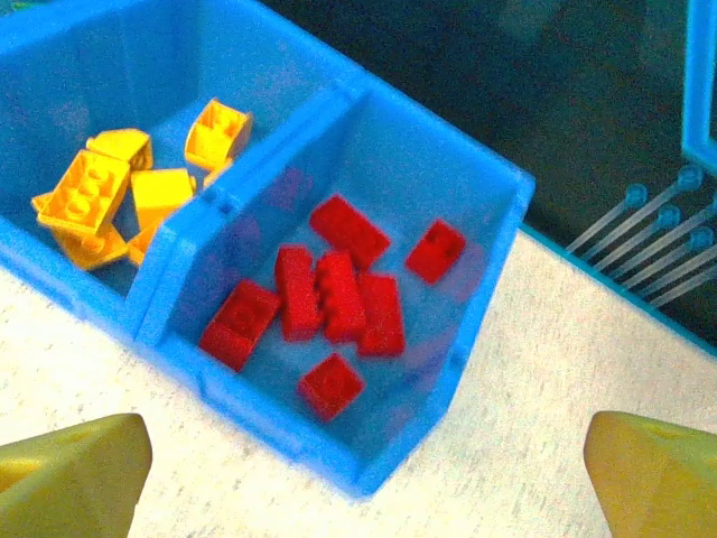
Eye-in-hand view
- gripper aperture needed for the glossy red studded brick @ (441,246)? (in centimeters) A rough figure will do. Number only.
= 3
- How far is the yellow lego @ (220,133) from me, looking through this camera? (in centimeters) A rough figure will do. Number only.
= 34
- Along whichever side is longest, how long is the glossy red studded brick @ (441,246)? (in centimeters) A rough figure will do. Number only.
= 5
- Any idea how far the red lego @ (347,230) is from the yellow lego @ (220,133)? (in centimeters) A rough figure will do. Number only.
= 12
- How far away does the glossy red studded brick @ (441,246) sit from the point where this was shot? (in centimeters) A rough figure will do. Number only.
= 36
